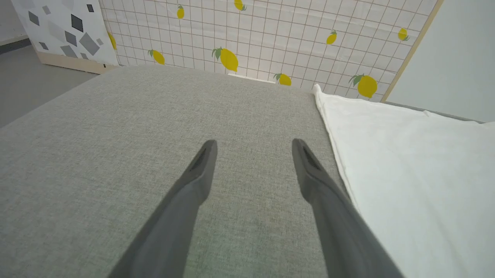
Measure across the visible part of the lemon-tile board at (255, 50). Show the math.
Physical size ≈ 124.2 cm
Edges: (116, 50), (409, 50)
Apparent size = 409 - 116 = 293 px
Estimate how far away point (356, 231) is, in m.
0.071
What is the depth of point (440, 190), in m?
0.172
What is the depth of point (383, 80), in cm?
74.4
